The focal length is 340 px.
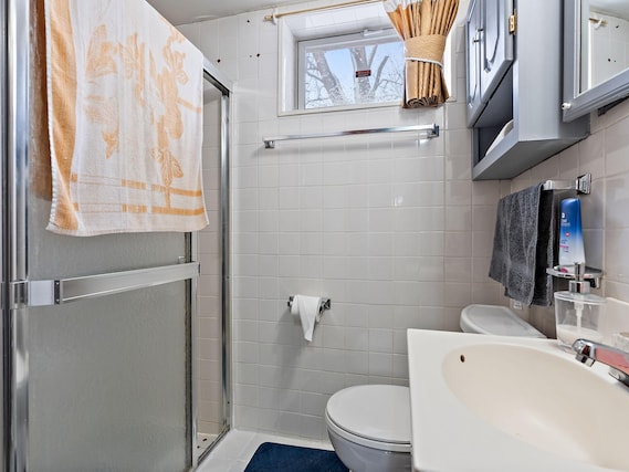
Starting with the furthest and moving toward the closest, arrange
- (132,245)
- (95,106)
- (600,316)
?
1. (132,245)
2. (95,106)
3. (600,316)

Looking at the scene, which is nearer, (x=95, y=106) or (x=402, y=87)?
(x=95, y=106)

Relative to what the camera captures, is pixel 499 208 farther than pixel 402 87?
No

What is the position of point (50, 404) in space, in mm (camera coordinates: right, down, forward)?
(-681, 434, 891)

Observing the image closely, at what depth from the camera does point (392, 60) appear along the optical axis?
5.54 feet

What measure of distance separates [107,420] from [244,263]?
85cm

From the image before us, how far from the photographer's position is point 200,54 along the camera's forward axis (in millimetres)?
1423

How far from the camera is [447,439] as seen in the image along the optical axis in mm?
403

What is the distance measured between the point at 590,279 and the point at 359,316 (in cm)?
99

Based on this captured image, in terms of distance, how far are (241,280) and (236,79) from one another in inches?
41.0

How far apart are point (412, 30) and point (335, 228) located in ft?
3.02

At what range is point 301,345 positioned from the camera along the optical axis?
1.67 metres

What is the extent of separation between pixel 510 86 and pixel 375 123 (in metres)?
0.65

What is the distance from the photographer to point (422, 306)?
5.06ft

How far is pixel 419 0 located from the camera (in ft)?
4.61

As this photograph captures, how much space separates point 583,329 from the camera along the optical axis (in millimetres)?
727

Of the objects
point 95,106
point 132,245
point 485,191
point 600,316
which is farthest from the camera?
point 485,191

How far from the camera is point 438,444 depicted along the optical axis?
15.4 inches

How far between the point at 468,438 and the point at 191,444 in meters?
1.42

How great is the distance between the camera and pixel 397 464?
3.52 feet

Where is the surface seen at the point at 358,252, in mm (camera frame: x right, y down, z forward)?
(213, 79, 1599)

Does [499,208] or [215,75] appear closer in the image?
[499,208]

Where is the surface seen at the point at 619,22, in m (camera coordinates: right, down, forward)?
(0.63, -0.44, 0.67)
